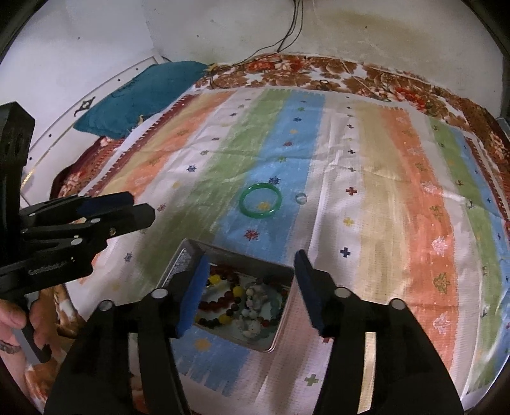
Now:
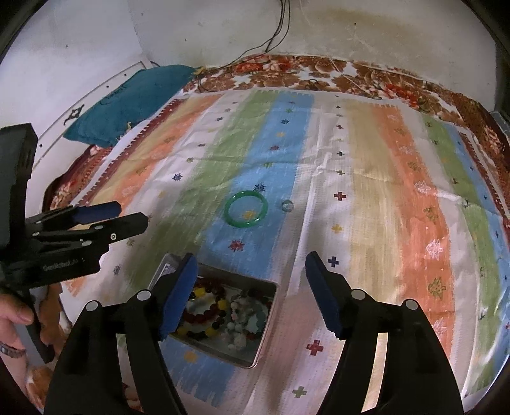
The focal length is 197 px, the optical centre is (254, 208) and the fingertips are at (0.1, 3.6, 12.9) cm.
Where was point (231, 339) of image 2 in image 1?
[246, 326]
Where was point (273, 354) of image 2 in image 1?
[287, 341]
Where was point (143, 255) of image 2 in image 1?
[156, 243]
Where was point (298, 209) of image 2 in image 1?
[311, 202]
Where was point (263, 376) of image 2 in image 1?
[276, 364]
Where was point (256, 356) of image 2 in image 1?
[273, 343]
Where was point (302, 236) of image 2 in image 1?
[315, 227]
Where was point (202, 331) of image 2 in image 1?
[216, 318]
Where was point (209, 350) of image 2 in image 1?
[223, 337]
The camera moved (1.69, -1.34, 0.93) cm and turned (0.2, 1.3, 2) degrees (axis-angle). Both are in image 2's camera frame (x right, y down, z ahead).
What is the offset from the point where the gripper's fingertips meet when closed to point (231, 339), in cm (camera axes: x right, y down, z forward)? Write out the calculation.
Same point in image 1: (246, 326)
Lens distortion: too large to triangulate
Depth by eye ≈ 19.2 cm
Right of the camera ≈ -2.7 cm
Down from the camera ≈ 15.4 cm
Offset = (right, down, depth) − fingertips = (-2.7, 15.4, 19.2) − (0.1, 3.6, 12.9) = (-2.8, 11.8, 6.3) cm
If I closed now, would that point be between the fingertips? no
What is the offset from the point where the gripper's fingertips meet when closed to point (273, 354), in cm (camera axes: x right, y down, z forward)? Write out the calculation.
Same point in image 1: (287, 341)
Lens distortion: too large to triangulate
Depth by eye ≈ 18.2 cm
Right of the camera ≈ 2.2 cm
Down from the camera ≈ 16.9 cm
Offset = (right, down, depth) − fingertips = (2.2, 16.9, 18.2) − (0.1, 3.6, 12.9) = (2.1, 13.3, 5.3) cm
If I closed now, would that point be between the fingertips? no
